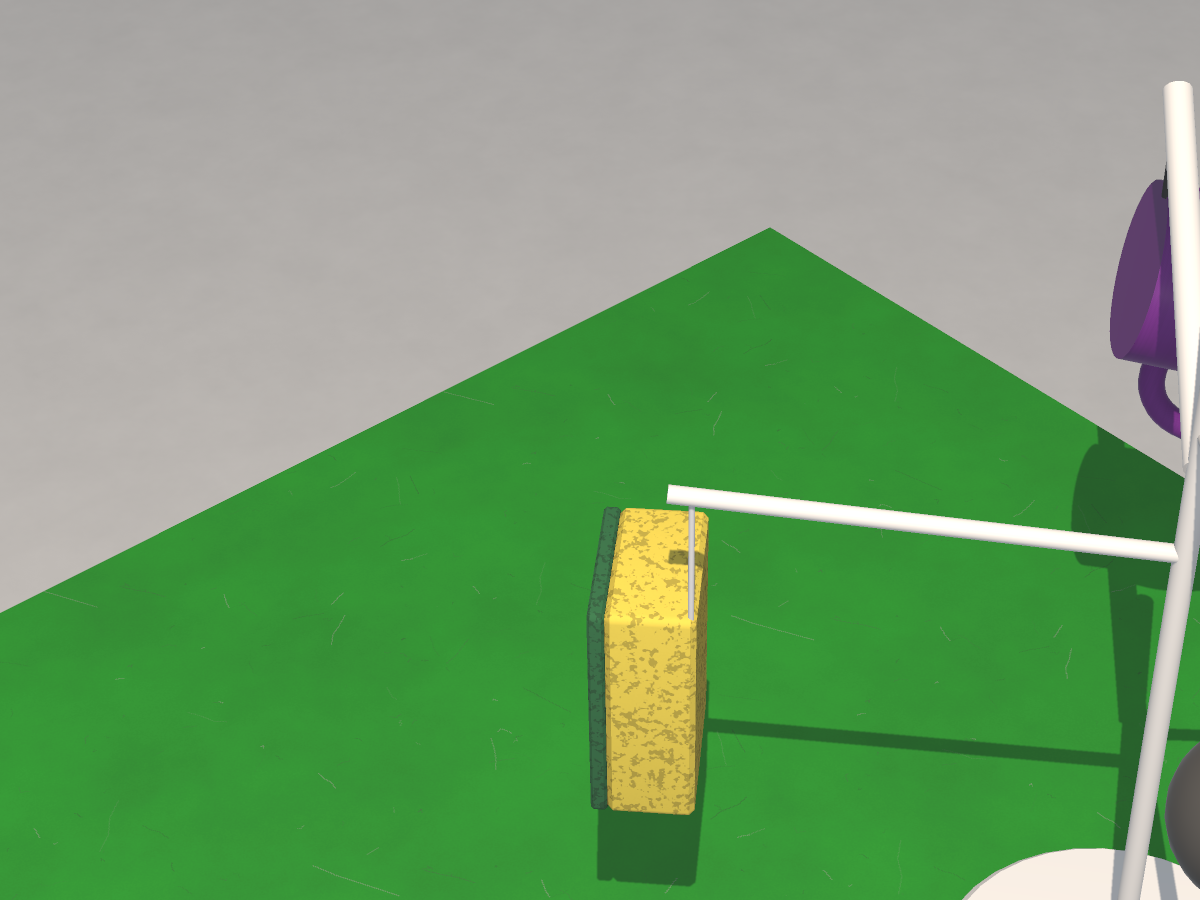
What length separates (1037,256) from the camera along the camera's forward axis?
8.812 ft

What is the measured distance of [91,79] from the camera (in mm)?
3002

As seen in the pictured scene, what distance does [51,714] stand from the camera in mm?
1111

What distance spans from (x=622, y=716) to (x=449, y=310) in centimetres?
174.4

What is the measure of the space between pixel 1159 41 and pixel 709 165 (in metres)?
0.596

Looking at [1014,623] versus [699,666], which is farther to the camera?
[1014,623]

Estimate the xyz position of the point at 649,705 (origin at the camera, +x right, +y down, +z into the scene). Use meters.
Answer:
(0.017, 0.089, 0.901)

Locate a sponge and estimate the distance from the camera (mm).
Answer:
(646, 662), 889 mm

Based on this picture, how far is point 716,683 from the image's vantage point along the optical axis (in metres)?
1.120

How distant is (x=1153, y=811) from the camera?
35.96 inches

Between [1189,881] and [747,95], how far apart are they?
79.78 inches

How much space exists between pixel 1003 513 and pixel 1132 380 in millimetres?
1353

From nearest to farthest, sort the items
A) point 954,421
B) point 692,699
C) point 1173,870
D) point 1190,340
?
1. point 1190,340
2. point 692,699
3. point 1173,870
4. point 954,421

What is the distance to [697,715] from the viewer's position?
3.013 ft

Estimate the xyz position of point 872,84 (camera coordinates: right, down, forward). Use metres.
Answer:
(0.313, -0.420, 2.966)

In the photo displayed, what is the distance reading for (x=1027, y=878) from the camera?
1.011m

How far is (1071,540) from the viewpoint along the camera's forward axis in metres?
0.840

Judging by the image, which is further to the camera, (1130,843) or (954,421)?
(954,421)
